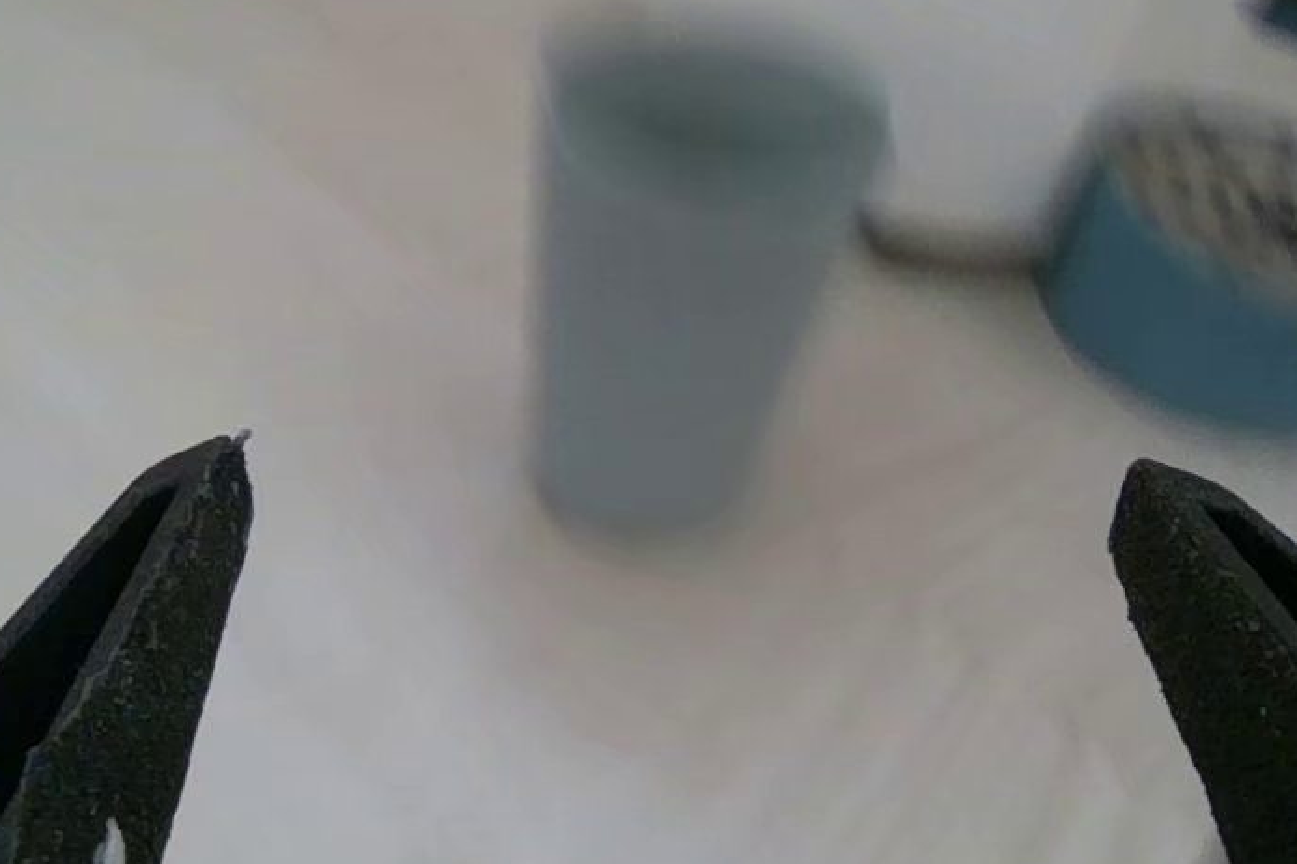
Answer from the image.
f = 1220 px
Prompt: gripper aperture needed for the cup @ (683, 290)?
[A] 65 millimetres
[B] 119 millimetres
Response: [A]

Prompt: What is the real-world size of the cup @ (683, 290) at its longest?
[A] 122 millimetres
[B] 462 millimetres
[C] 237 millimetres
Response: [A]

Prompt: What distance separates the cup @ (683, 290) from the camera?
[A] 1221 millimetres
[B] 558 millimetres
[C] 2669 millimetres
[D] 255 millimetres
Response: [D]

